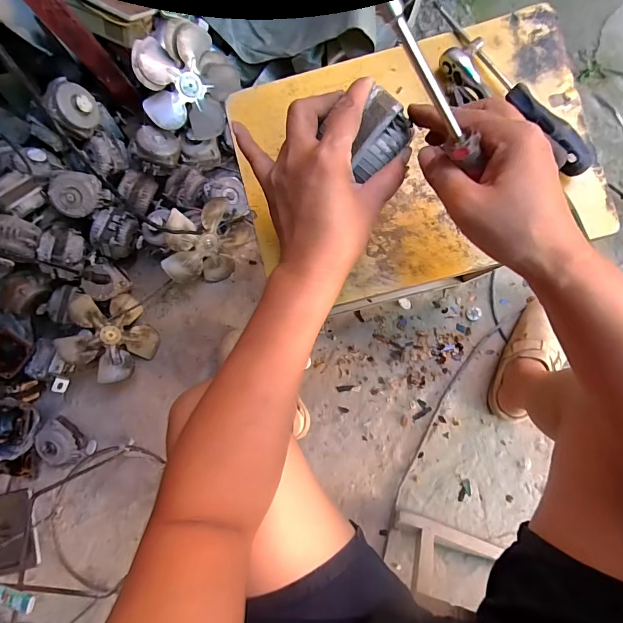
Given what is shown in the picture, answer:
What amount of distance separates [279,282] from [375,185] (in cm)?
10.0

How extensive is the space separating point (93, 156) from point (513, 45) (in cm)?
72.2

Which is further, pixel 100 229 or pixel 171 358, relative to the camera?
pixel 171 358

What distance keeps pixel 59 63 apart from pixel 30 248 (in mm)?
426

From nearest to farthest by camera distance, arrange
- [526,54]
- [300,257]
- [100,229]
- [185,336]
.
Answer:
1. [300,257]
2. [526,54]
3. [100,229]
4. [185,336]

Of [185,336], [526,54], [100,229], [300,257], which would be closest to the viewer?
[300,257]

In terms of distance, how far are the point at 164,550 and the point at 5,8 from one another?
104.8 cm

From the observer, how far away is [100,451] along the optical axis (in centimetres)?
83.0

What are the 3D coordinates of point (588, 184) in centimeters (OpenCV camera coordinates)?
(26.3, -12.1, 36.8)

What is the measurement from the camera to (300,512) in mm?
355

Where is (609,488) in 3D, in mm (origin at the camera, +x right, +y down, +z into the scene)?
(254, 151, 329)

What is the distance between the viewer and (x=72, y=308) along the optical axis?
75.1 centimetres

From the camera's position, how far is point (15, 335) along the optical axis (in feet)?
2.552

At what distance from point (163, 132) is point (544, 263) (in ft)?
2.464

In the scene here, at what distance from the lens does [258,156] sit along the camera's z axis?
0.302 metres

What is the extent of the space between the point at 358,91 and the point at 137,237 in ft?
2.164

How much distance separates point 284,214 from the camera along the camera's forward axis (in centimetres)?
28.1

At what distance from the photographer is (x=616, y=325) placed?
0.230 m

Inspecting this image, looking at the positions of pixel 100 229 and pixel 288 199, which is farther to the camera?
pixel 100 229

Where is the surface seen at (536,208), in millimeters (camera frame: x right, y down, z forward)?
(136, -62, 233)

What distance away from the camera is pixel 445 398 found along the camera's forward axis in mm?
761

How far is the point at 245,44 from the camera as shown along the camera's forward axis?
0.769 meters

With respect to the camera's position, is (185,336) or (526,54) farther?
(185,336)
